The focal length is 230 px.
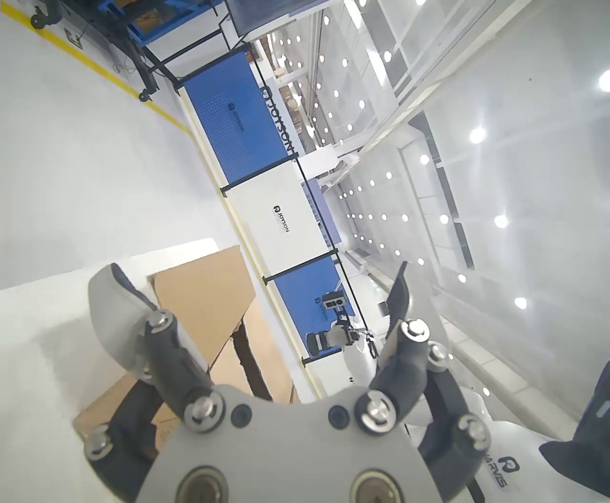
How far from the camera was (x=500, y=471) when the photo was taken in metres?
0.36

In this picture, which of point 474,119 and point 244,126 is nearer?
point 244,126

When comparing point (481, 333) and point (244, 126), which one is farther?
point (481, 333)

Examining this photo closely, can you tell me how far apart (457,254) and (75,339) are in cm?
721.7

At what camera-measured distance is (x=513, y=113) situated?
3.57 m

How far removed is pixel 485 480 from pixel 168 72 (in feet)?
12.63

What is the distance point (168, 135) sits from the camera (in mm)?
2197

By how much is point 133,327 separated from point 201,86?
3.66 m

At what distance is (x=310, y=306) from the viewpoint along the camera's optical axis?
3.35 metres

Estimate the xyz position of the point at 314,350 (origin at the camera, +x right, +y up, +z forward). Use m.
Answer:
(0.057, -0.239, 0.572)

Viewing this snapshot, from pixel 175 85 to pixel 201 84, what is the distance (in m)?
0.33

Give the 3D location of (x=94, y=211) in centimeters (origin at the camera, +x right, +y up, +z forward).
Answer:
(-96.9, 21.9, 107.7)

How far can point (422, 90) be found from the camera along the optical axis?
4495 mm

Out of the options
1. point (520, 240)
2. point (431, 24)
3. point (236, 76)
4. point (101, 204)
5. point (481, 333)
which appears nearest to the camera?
point (101, 204)

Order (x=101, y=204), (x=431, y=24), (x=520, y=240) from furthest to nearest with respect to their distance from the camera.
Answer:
(x=520, y=240)
(x=431, y=24)
(x=101, y=204)

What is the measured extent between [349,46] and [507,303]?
6.94m

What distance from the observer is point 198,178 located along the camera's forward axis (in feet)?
8.24

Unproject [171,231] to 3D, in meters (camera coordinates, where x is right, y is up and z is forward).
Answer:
(-0.878, 0.179, 1.649)

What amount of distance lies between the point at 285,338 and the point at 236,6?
3.61m

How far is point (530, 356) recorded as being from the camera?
4.58 m

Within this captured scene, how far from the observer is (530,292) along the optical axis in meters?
4.30

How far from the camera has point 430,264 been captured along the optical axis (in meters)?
6.85
